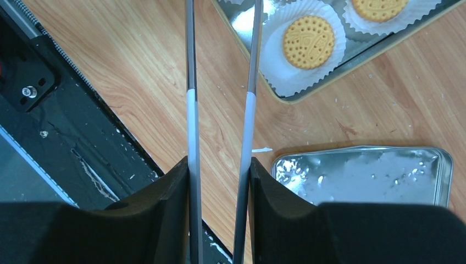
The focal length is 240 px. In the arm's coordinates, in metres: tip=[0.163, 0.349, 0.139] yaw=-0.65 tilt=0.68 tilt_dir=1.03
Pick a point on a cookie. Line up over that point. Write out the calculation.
Cookie: at (309, 36)
Going straight down, the gripper lands at: (235, 127)
Offset right in the picture ≈ 0.071 m
Offset up in the picture ≈ 0.092 m
Picture right, in the arm's axes = (cos(yaw), sin(yaw)) = (cos(-0.65), sin(-0.65)) = (0.796, -0.605)
Picture up, in the arm's axes = (-sin(yaw), cos(yaw)) = (0.605, 0.796)
Move = offset right × picture right + offset up × picture up = 0.071 × (0.796, -0.605) + 0.092 × (0.605, 0.796) = (0.112, 0.030) m
Target = tip + move = (0.163, 0.349) + (0.112, 0.030) = (0.275, 0.379) m
Length of the move = √(0.112² + 0.030²) = 0.116 m
Lined up before moving (within 0.02 m)? 0.116 ≥ 0.02, so no
